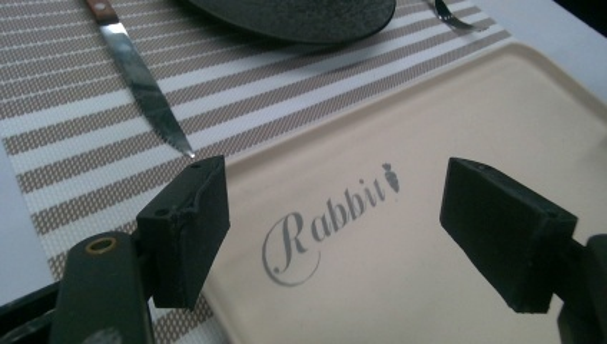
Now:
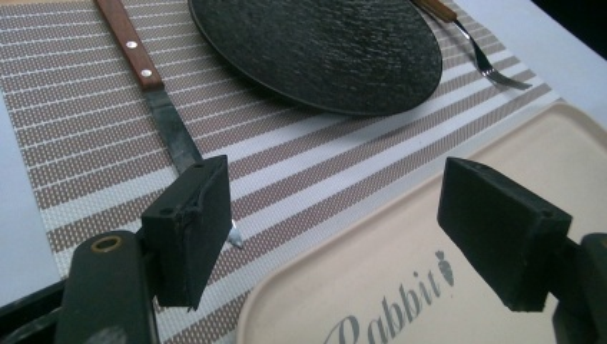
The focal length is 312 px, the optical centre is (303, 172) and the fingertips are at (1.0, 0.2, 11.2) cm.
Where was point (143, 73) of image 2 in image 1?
[96, 7]
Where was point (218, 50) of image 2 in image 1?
out of view
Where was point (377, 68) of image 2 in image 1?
[329, 5]
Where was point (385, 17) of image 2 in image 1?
out of view
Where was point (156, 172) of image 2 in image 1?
[111, 93]
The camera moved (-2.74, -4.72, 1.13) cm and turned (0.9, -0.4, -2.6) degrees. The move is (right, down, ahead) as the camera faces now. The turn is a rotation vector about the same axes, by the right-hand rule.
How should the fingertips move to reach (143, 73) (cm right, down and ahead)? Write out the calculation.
In image 1: (96, 7)
Lens distortion: small
Without the rotation = (96, 7) rotated by (-0.9, 0.4, 2.6) degrees = (108, 5)
Disparity in y = 5 - 73 = -68 px
Pixels from centre = 5 - 172 = -167 px
Depth = (focal length × move down - pixels from centre × move ahead) / disparity = (312 × (-4.72) - (-167) × 1.13) / (-68) = (-1472.64 - (-188.71)) / (-68) = -1283.93 / (-68) = 18.9 cm
Right of the camera ≈ -9.9 cm
Down from the camera ≈ -6.0 cm
Offset = (right, down, depth) - fingertips = (-9.9, -6.0, 18.9) - (1.0, 0.2, 11.2) = (-10.9, -6.2, 7.7) cm
Would the fingertips close on that exact spot? no
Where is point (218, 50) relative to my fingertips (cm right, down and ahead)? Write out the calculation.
In image 1: out of view, so can't triangulate
Depth ≈ 19.2 cm
Right of the camera = (x - centre x) × depth / focal length = (218 - 303) × 19.2 / 312 = -5.2 cm
Down from the camera = (y - centre y) × depth / focal length = (50 - 172) × 19.2 / 312 = -7.5 cm
Offset = (right, down, depth) - fingertips = (-5.2, -7.5, 19.2) - (1.0, 0.2, 11.2) = (-6.2, -7.7, 8.0) cm
Would the fingertips close on that exact spot? no
